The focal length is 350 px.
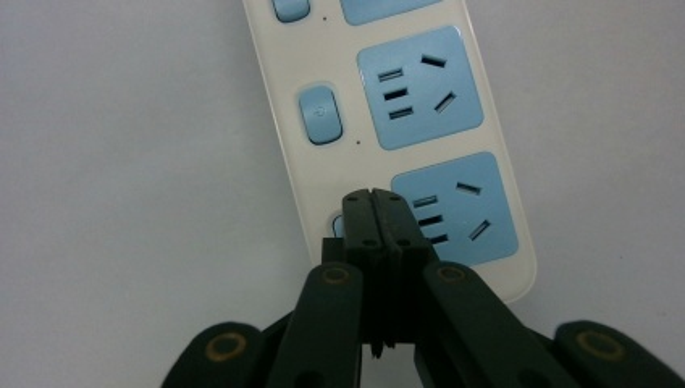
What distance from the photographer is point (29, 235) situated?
150 millimetres

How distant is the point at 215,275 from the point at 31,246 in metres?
0.082

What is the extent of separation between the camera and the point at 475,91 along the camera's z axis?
11.0 centimetres

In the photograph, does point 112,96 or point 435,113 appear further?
point 112,96

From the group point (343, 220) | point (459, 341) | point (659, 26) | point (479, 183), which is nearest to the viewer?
point (459, 341)

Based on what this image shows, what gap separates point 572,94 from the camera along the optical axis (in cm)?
13.8

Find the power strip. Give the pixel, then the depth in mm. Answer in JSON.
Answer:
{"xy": [404, 122], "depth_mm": 112}

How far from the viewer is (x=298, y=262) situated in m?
0.144

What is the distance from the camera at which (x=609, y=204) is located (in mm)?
138

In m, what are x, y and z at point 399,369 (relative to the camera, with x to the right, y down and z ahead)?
(0.023, 0.070, 0.140)

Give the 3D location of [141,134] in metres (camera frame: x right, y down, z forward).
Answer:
(-0.085, -0.025, 0.147)

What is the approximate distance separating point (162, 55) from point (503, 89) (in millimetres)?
142

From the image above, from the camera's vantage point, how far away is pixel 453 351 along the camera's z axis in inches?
2.30

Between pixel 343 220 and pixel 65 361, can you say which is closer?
pixel 343 220

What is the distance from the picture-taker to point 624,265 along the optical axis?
137mm

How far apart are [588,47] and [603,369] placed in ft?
0.442

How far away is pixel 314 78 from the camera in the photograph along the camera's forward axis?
0.375ft
